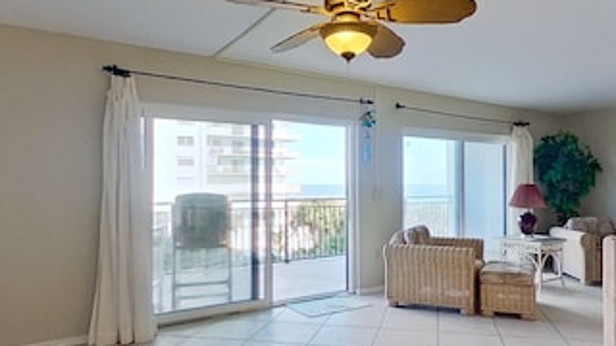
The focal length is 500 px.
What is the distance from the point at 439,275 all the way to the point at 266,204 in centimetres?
189

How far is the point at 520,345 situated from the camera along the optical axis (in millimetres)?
3717

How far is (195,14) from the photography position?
3.72 meters

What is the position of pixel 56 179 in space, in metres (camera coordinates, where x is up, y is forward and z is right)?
(-0.08, 4.16, -1.97)

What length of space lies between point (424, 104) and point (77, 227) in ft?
13.8

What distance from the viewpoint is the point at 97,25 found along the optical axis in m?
4.02

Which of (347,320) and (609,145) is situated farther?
(609,145)

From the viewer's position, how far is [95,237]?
428 cm

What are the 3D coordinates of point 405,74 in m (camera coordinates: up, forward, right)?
(1.03, 5.40, 1.06)

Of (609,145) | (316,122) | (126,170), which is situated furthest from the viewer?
(609,145)

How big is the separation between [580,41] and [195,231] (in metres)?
3.78

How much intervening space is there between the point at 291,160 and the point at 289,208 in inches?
20.9

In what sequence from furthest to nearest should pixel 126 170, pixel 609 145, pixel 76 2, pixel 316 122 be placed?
pixel 609 145, pixel 316 122, pixel 126 170, pixel 76 2

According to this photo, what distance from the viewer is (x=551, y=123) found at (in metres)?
7.80

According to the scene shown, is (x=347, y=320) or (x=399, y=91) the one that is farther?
(x=399, y=91)

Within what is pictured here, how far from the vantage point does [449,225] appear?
7016 mm

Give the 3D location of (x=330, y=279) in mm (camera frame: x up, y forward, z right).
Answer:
(-1292, 5856, 284)

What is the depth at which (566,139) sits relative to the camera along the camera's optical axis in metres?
7.33

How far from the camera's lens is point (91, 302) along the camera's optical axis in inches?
166

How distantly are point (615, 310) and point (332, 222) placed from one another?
3.26 metres

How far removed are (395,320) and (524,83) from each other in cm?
317

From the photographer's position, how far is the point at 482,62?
4.82m

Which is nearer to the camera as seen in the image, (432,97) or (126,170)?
(126,170)
